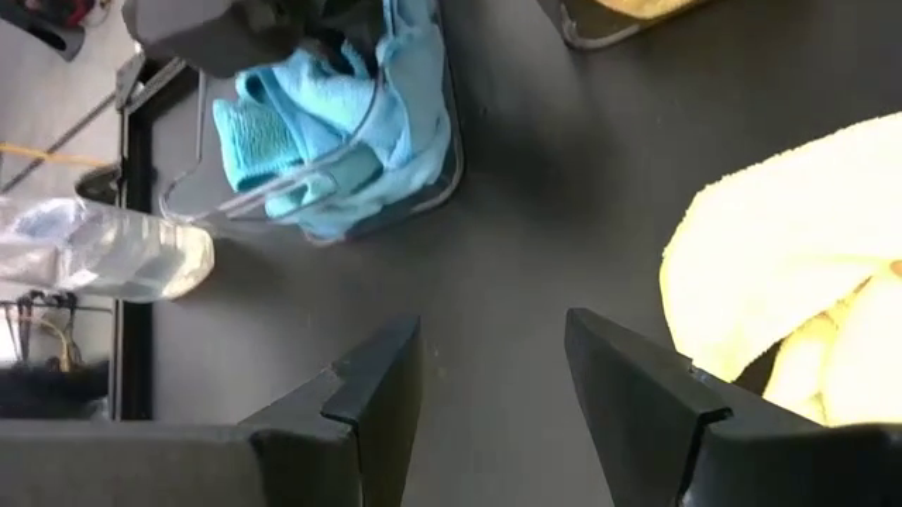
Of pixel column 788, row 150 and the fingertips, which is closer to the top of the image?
pixel column 788, row 150

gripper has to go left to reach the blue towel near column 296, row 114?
yep

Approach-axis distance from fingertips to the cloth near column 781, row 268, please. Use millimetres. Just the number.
76

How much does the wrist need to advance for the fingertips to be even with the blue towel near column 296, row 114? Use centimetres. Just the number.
17.4

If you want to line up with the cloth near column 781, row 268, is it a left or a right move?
right

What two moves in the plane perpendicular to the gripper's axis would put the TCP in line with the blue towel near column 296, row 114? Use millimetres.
101 left and 44 up

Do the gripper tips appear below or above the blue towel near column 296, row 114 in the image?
below

